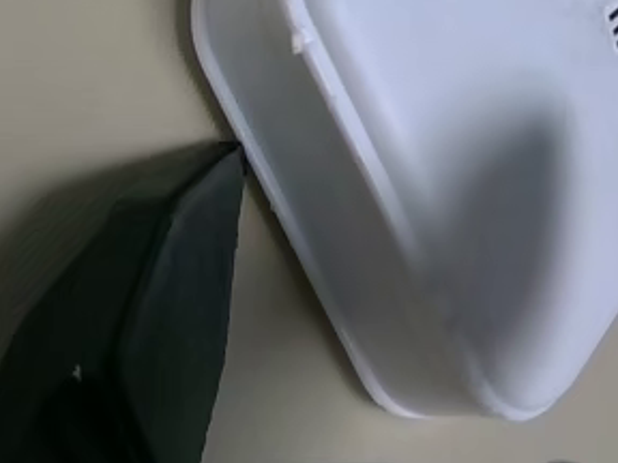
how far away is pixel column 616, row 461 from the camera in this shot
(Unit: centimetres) 20.2
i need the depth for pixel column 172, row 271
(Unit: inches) 3.8
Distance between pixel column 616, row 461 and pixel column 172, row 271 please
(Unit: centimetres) 14.7
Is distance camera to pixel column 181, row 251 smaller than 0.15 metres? yep
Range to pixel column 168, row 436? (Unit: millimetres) 93
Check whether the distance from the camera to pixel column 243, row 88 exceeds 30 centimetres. nope
